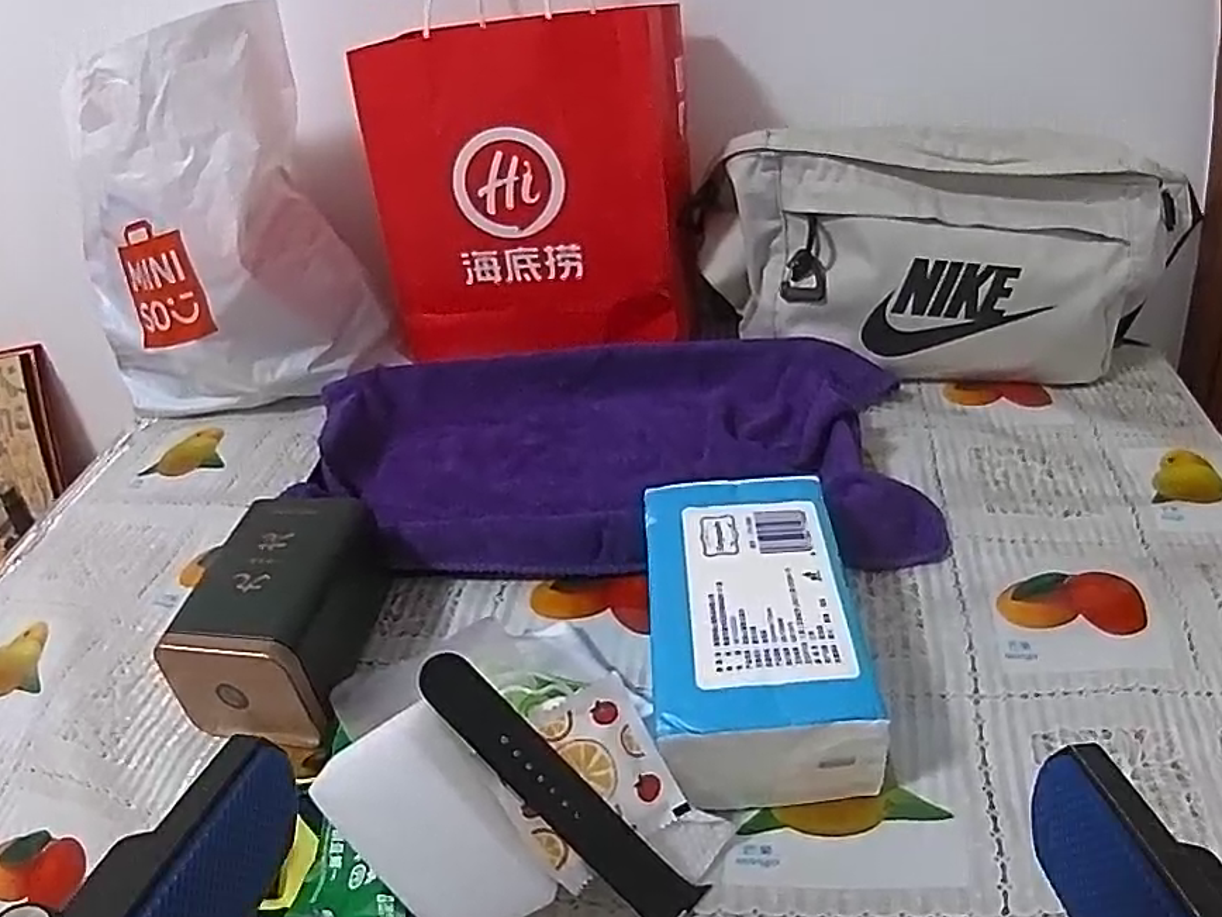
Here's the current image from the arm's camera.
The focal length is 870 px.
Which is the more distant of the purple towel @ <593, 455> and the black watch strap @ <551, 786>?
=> The purple towel is the more distant one.
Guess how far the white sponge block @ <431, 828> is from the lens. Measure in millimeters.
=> The white sponge block @ <431, 828> sits about 269 millimeters away.
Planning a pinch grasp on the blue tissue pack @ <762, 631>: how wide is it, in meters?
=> Around 0.088 meters across.
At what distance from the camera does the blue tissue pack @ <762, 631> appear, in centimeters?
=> Around 34.9 centimeters.
